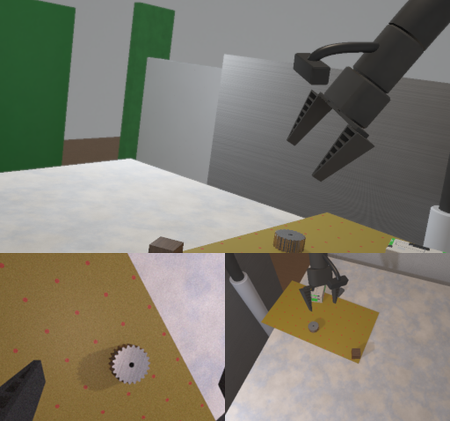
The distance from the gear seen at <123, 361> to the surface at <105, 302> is 76 mm.
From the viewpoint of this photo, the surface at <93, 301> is 266 mm away.
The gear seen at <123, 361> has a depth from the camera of 257 mm.
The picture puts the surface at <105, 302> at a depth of 269 mm.
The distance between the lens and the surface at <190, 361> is 307 mm.
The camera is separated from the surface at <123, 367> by 258 mm.
